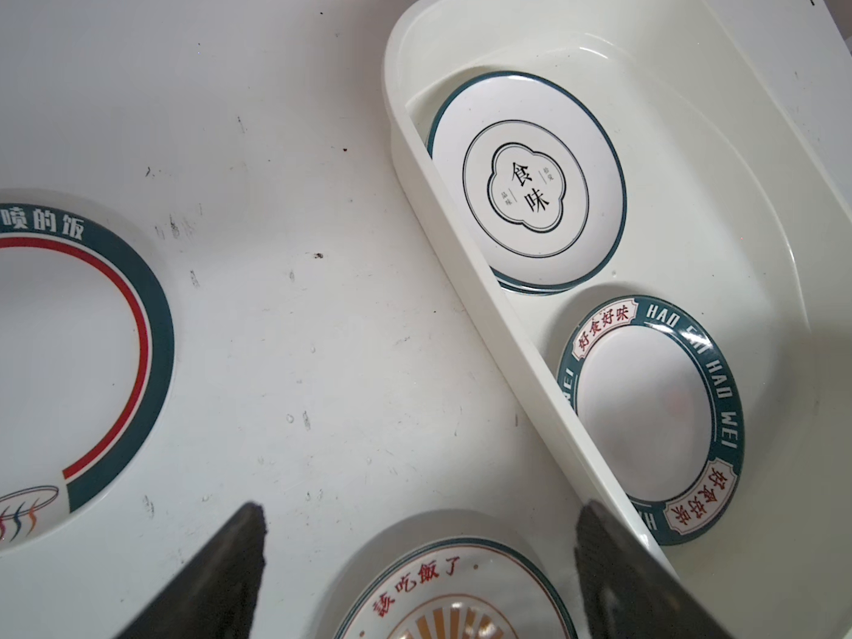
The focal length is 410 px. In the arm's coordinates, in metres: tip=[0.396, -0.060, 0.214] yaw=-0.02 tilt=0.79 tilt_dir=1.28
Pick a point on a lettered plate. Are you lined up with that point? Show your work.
Lettered plate: at (6, 349)
Spot straight below the gripper: (337, 453)
Offset right in the picture ≈ -0.195 m
Offset up in the picture ≈ 0.058 m
Picture right, in the arm's axes = (cos(yaw), sin(yaw)) = (cos(-0.02), sin(-0.02)) = (1.000, -0.020)
Picture up, in the arm's axes = (-sin(yaw), cos(yaw)) = (0.020, 1.000)
Move = offset right × picture right + offset up × picture up = -0.195 × (1.000, -0.020) + 0.058 × (0.020, 1.000) = (-0.194, 0.062) m
New position = tip + move = (0.396, -0.060) + (-0.194, 0.062) = (0.202, 0.002) m
Distance to move = √((-0.194)² + 0.062²) = 0.204 m
Lined up (within 0.02 m)? 0.204 ≥ 0.02, so no
